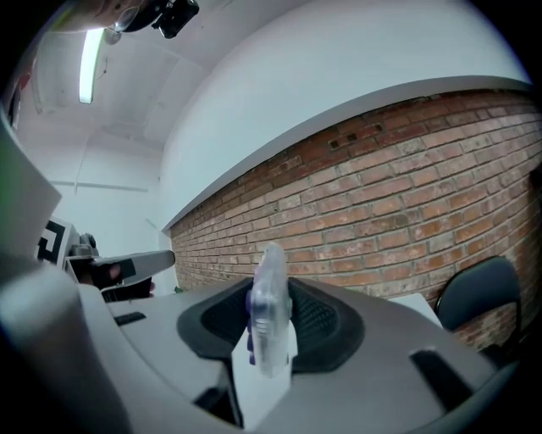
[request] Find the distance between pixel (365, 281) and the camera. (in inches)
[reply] Close to 14.4 inches.
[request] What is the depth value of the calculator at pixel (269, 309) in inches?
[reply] The depth is 3.1 inches.
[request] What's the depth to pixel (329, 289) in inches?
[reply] Approximately 3.0 inches.
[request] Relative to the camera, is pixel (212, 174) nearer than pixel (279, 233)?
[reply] Nope
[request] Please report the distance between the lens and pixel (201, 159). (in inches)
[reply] 30.3 inches or so.
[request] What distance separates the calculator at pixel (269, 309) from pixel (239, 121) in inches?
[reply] Best guess: 29.5 inches.
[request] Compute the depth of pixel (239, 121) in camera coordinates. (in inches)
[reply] About 22.1 inches from the camera.
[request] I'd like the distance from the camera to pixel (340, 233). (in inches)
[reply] Close to 17.0 inches.
